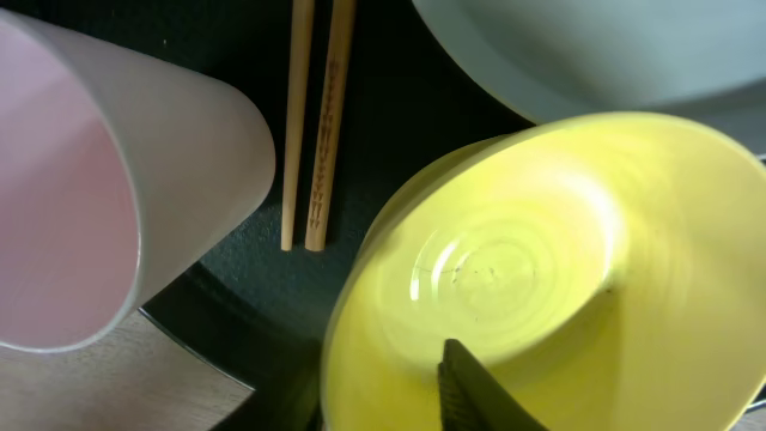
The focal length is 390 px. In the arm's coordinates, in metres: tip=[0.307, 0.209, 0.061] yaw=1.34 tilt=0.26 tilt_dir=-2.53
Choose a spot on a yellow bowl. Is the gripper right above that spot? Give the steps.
Yellow bowl: pixel (565, 247)
Going straight down, the gripper lands at: (409, 271)
Gap right in the image ~ 0.056 m
Gap up in the image ~ 0.010 m
Image right, in the arm's axes = (cos(yaw), sin(yaw)) = (cos(1.34), sin(1.34)) = (0.229, 0.973)
Image up, in the arm's axes = (-sin(yaw), cos(yaw)) = (-0.973, 0.229)
Move = gap right * image right + gap up * image up = 0.056 * (0.229, 0.973) + 0.010 * (-0.973, 0.229) = (0.003, 0.057) m
Goal = tip + move = (0.307, 0.209) + (0.003, 0.057) = (0.310, 0.266) m
Distance to move = sqrt(0.003**2 + 0.057**2) = 0.057 m
Lined up (within 0.02 m)? 0.057 >= 0.02, so no
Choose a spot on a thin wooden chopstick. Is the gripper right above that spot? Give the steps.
Thin wooden chopstick: pixel (299, 76)
Going straight down, the gripper lands at: (409, 271)
Gap right in the image ~ -0.042 m
Gap up in the image ~ 0.071 m
Image right, in the arm's axes = (cos(yaw), sin(yaw)) = (cos(1.34), sin(1.34)) = (0.229, 0.973)
Image up, in the arm's axes = (-sin(yaw), cos(yaw)) = (-0.973, 0.229)
Move = gap right * image right + gap up * image up = -0.042 * (0.229, 0.973) + 0.071 * (-0.973, 0.229) = (-0.079, -0.025) m
Goal = tip + move = (0.307, 0.209) + (-0.079, -0.025) = (0.228, 0.184) m
Distance to move = sqrt((-0.079)**2 + (-0.025)**2) = 0.083 m
Lined up (within 0.02 m)? 0.083 >= 0.02, so no
